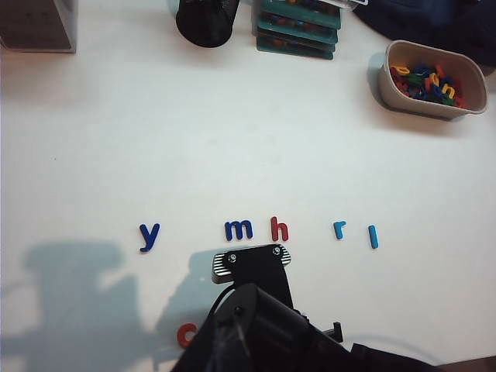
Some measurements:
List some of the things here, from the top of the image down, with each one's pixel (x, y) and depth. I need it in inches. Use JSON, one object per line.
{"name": "grey box", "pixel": [27, 25], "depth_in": 16.0}
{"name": "dark blue cloth", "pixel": [466, 27], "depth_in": 22.3}
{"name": "green plastic tray", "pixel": [264, 43], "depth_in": 21.7}
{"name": "beige plastic container", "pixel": [460, 67], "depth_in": 23.7}
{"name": "dark blue letter y", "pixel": [149, 239], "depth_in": 16.2}

